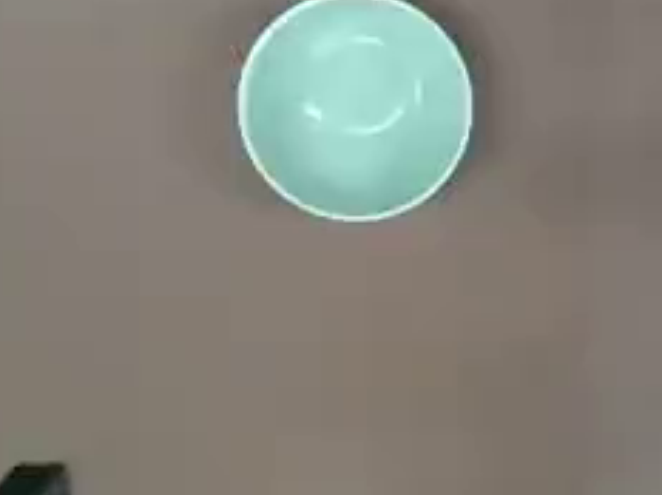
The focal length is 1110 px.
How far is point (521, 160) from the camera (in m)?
0.63
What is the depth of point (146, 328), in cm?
64.2
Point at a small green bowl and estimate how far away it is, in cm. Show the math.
Position in the image: (353, 92)
Opposite edges: (240, 106), (473, 106)
Apparent size = 473 − 240 = 233 px
Real size ≈ 12.2 cm
Distance = focal length × real size ÷ apparent size = 1110 × 12.2 ÷ 233 = 58.1 cm
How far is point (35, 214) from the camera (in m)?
0.63
